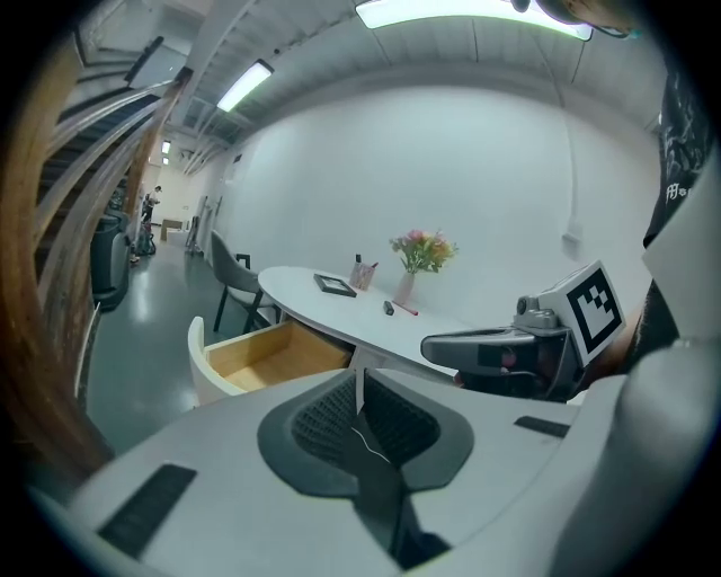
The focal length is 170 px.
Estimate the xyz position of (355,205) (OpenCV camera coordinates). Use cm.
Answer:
(-2.6, -50.1, 100.7)

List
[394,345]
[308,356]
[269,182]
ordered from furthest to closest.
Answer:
[269,182] → [308,356] → [394,345]

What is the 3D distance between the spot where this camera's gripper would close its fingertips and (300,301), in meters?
0.31

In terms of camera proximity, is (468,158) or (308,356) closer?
(308,356)

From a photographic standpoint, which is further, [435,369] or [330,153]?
[330,153]

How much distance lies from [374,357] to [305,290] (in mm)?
273

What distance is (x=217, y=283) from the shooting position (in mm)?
1944

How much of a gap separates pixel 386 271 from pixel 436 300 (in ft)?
0.98

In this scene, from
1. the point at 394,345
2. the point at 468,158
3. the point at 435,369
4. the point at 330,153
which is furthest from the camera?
the point at 330,153

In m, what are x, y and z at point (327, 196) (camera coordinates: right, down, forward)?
(-0.229, -0.632, 1.118)

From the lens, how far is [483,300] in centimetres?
68.7

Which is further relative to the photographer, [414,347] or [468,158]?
[468,158]

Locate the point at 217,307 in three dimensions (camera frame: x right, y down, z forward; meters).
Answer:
(-1.471, 0.223, 1.469)

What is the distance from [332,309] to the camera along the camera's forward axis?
1.314 feet

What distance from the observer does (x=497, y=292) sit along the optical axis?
658 mm

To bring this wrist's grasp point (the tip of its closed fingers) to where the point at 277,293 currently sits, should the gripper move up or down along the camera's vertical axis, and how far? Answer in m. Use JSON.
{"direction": "up", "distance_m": 0.035}

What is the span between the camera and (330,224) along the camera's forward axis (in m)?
1.09

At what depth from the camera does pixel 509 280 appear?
63.0 centimetres

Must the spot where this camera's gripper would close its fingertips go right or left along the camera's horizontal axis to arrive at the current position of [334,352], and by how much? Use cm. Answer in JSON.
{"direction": "left", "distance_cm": 8.3}

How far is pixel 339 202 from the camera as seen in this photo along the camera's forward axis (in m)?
1.06

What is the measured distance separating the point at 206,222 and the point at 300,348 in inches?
149.38

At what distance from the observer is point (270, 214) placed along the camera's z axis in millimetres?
1448

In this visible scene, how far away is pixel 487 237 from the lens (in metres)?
0.68

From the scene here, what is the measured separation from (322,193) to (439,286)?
1.01 meters

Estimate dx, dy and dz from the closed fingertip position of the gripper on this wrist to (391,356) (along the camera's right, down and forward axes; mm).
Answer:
(51, 78, 189)

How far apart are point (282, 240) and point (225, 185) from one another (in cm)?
228.8

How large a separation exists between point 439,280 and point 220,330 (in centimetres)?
166.3
